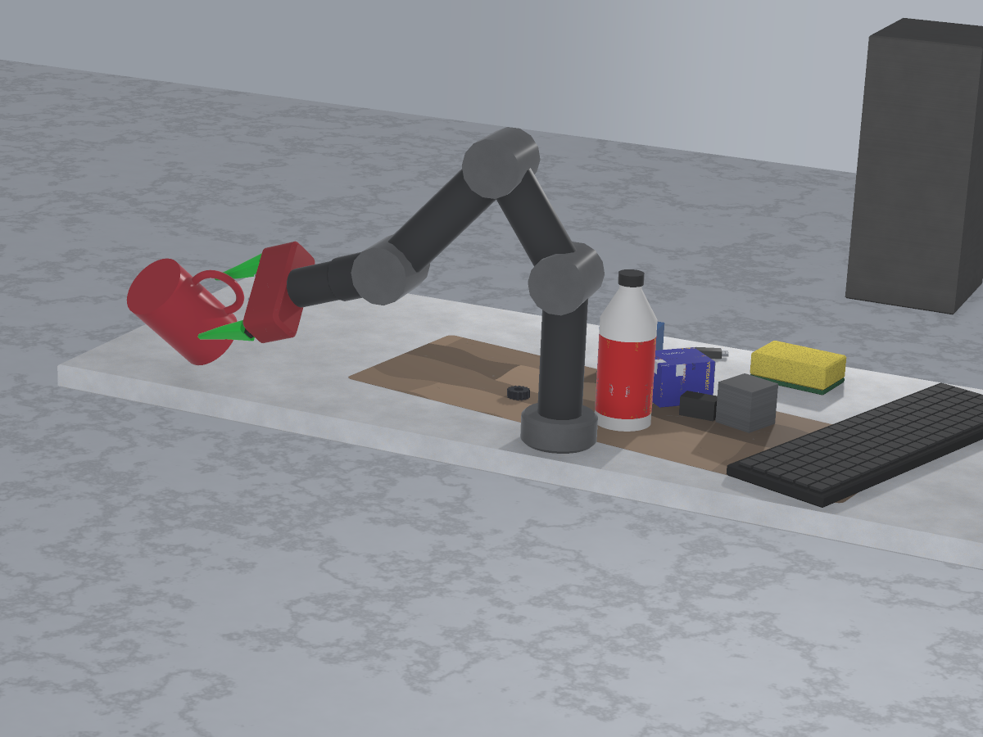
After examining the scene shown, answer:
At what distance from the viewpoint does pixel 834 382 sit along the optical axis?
2752mm

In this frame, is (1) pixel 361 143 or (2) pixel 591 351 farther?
(1) pixel 361 143

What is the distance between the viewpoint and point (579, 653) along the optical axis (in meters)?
3.708

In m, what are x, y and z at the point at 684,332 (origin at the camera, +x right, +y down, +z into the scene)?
(0.475, -0.088, 5.450)

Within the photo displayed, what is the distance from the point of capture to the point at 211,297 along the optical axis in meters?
2.660

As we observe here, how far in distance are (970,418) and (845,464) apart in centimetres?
24.7

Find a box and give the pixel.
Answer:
(681, 375)

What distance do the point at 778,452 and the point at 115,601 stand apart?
5.563ft

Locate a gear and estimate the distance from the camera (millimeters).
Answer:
(518,392), 2665 millimeters

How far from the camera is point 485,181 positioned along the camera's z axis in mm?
2438

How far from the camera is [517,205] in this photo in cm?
244.5

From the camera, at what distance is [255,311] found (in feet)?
8.384

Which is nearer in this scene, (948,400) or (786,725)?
(948,400)

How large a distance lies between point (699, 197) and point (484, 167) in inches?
173.33

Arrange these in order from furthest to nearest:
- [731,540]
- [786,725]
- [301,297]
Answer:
[731,540] → [786,725] → [301,297]

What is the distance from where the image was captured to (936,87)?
18.169 ft

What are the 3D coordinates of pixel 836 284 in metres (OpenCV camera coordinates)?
(0.922, -0.224, 5.914)

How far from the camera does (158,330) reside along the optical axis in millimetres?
2635

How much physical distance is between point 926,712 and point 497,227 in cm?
303.4
